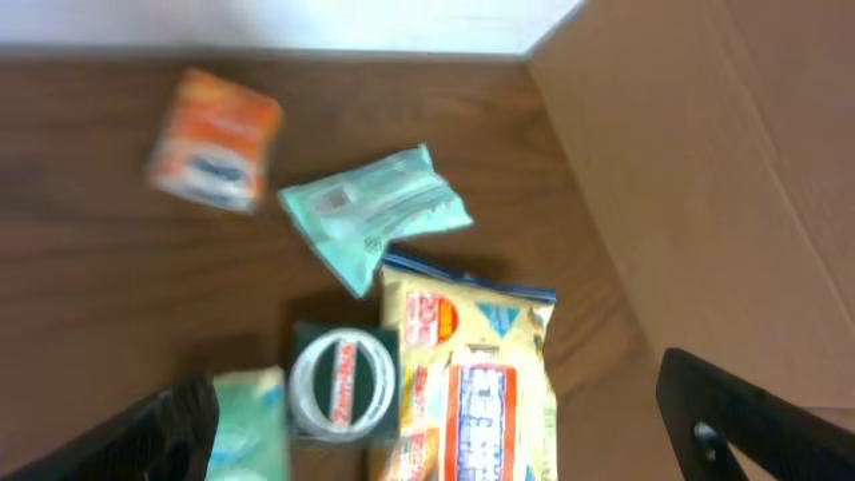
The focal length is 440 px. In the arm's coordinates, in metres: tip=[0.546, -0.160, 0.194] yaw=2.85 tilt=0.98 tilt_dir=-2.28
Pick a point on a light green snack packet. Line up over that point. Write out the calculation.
Light green snack packet: at (250, 442)
Spot straight below the gripper: (262, 418)
Gap right in the picture ≈ -0.004 m
Gap up in the picture ≈ -0.012 m
Picture right, in the arm's axes = (cos(yaw), sin(yaw)) = (cos(2.85), sin(2.85)) = (-0.958, 0.287)
Picture up, in the arm's axes = (-sin(yaw), cos(yaw)) = (-0.287, -0.958)
Move = gap right · picture right + gap up · picture up = -0.004 · (-0.958, 0.287) + (-0.012) · (-0.287, -0.958) = (0.007, 0.010) m
New position = tip + move = (0.546, -0.160) + (0.007, 0.010) = (0.553, -0.150) m
Distance to move = √(0.007² + 0.010²) = 0.012 m
Lined up before moving (within 0.02 m)? 0.012 < 0.02, so yes
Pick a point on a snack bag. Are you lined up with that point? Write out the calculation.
Snack bag: at (223, 120)
Spot straight below the gripper: (262, 418)
Gap right in the picture ≈ -0.051 m
Gap up in the picture ≈ 0.165 m
Picture right, in the arm's axes = (cos(yaw), sin(yaw)) = (cos(2.85), sin(2.85)) = (-0.958, 0.287)
Picture up, in the arm's axes = (-sin(yaw), cos(yaw)) = (-0.287, -0.958)
Move = gap right · picture right + gap up · picture up = -0.051 · (-0.958, 0.287) + 0.165 · (-0.287, -0.958) = (0.002, -0.173) m
New position = tip + move = (0.546, -0.160) + (0.002, -0.173) = (0.548, -0.333) m
Distance to move = √(0.002² + (-0.173)²) = 0.173 m
Lined up (within 0.02 m)? 0.173 ≥ 0.02, so no
